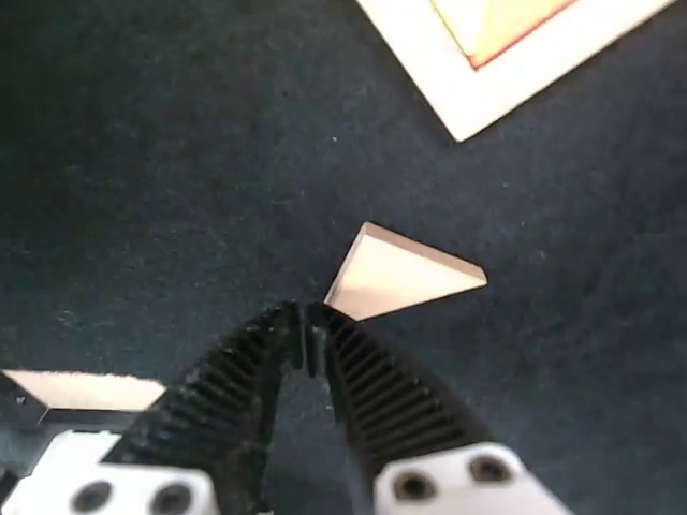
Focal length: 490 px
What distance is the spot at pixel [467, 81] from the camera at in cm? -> 10.2 cm.
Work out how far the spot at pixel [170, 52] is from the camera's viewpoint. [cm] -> 10.7 cm.
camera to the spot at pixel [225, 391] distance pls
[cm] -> 9.6 cm.
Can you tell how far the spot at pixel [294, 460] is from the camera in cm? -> 18.2 cm.
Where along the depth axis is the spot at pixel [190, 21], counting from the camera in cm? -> 10.4 cm.
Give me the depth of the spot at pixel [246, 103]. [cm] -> 11.2 cm.
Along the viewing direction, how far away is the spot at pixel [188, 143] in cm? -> 11.8 cm.
